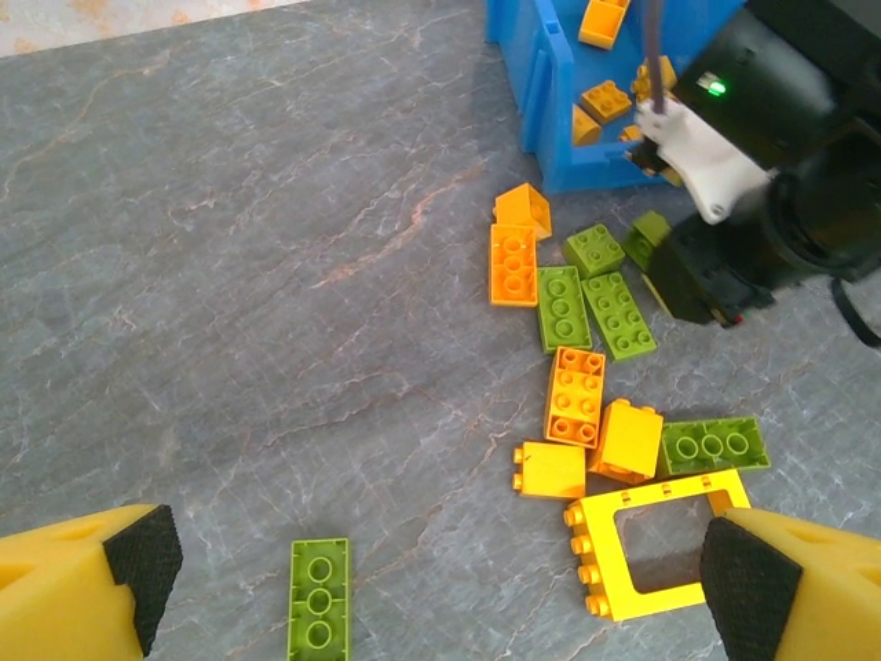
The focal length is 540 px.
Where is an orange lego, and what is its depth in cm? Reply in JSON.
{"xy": [512, 244], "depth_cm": 39.1}
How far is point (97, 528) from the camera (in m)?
0.080
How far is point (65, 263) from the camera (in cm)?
39.9
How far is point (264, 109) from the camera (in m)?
0.466
